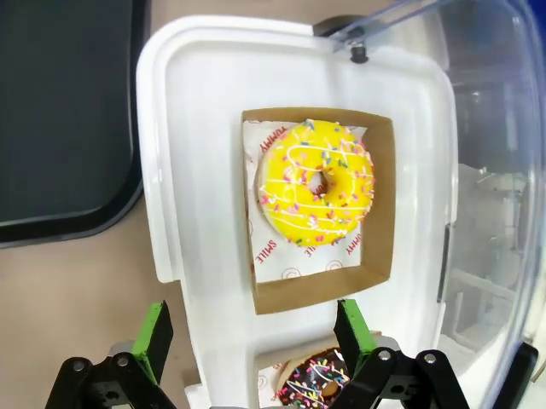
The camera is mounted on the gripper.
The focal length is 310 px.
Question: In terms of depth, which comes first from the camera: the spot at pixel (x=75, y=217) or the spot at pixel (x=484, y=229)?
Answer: spot at pixel (x=75, y=217)

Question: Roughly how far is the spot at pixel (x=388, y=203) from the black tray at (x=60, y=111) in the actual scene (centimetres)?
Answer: 26.8

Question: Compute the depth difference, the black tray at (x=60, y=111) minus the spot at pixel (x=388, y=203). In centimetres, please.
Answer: -7.8

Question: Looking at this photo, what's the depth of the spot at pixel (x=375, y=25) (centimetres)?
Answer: 16.9

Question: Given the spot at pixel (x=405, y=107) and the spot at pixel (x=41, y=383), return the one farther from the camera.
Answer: spot at pixel (x=405, y=107)

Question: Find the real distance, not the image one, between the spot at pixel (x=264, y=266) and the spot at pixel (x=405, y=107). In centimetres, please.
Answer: 21.0

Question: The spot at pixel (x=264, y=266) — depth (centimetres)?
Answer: 24.4

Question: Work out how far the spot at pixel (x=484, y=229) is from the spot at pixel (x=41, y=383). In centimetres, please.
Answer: 51.9

